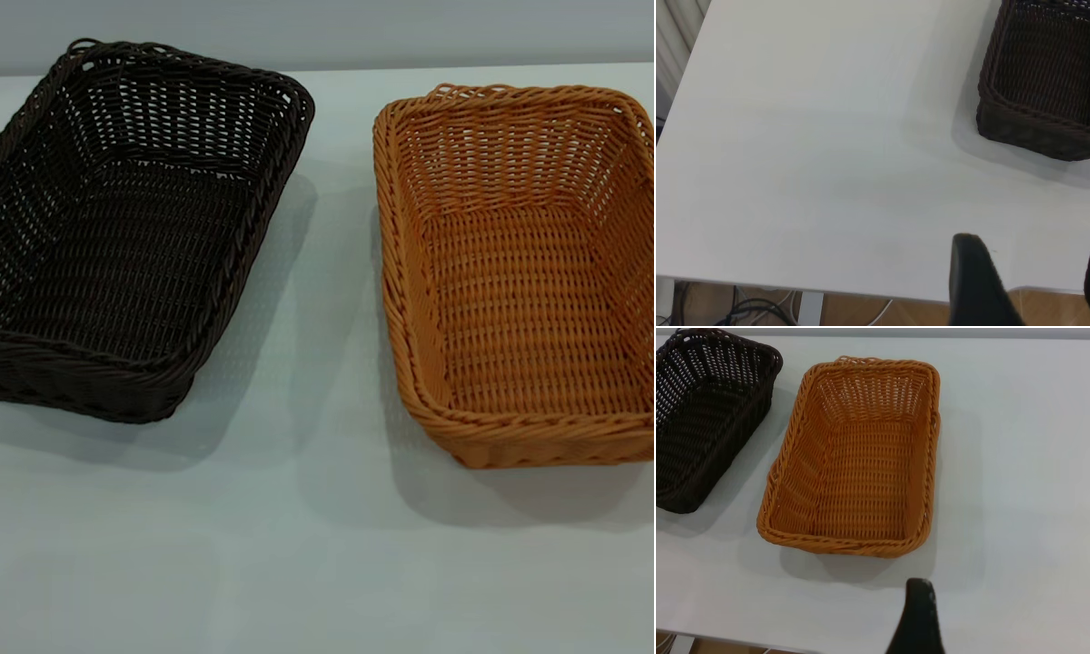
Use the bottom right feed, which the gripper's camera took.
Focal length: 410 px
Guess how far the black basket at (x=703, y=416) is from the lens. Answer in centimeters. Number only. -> 65.1
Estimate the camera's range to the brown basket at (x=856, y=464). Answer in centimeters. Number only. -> 57.1
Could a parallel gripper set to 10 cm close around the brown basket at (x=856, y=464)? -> no
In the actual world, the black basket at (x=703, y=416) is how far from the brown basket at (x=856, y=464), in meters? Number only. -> 0.267
